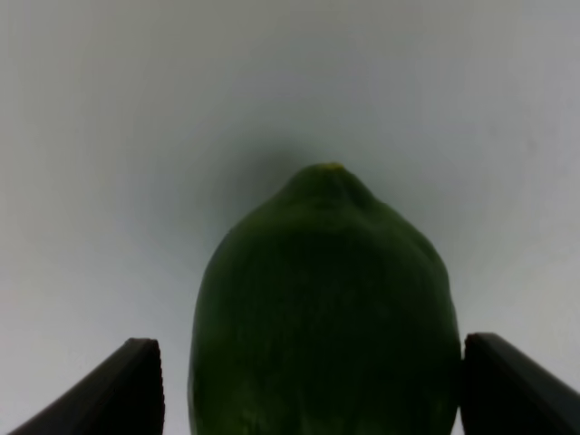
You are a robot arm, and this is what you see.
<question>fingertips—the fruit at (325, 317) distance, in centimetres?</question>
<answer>3.4</answer>
